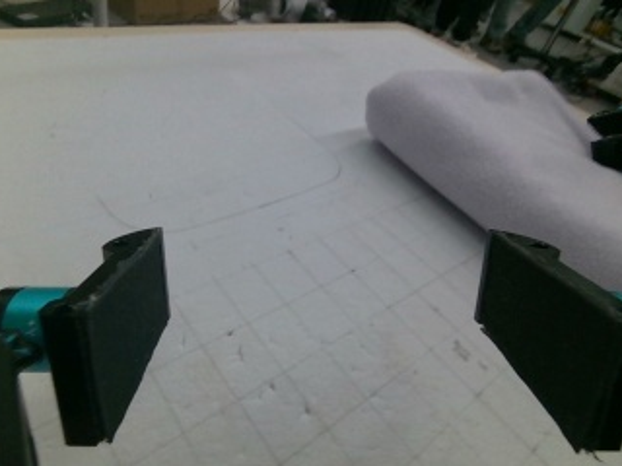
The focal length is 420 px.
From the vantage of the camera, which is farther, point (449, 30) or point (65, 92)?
point (449, 30)

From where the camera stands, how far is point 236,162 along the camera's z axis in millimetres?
241

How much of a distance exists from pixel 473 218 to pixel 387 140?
0.071 m

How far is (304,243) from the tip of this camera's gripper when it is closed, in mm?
91

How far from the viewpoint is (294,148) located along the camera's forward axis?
0.270 metres

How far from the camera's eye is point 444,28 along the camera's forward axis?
312.2cm

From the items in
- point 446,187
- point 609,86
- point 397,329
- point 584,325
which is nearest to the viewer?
point 584,325

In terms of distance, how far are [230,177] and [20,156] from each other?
105 millimetres

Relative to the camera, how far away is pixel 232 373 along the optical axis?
14.6 centimetres

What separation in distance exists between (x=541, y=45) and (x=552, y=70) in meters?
0.288

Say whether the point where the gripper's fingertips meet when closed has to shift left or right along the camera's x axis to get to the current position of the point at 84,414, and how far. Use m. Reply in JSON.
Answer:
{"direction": "left", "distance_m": 0.038}

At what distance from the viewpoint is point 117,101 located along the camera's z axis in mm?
259

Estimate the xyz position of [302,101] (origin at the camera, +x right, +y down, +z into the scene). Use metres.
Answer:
(-0.007, -0.100, 0.323)

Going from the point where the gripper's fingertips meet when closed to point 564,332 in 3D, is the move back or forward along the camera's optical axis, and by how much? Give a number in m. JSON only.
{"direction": "back", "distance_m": 0.039}

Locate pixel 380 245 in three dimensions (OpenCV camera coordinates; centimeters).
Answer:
(3.5, 0.6, 21.9)

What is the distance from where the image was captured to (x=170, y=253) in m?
0.179

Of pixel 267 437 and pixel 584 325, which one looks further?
pixel 267 437

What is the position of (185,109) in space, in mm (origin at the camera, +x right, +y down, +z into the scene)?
(-83, -81, 272)

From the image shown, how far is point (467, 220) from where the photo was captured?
0.257 m

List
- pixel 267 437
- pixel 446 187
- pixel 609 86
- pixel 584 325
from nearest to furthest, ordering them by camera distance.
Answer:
pixel 584 325 → pixel 267 437 → pixel 446 187 → pixel 609 86

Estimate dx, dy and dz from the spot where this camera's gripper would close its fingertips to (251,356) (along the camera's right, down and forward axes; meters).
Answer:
(-0.023, 0.038, 0.039)

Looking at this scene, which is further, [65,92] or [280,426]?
[65,92]

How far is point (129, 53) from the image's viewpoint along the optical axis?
0.316 m

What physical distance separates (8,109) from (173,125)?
9.1 cm

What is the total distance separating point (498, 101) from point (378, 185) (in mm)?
119

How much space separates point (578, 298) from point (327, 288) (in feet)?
0.398

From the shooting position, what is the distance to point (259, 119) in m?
0.286
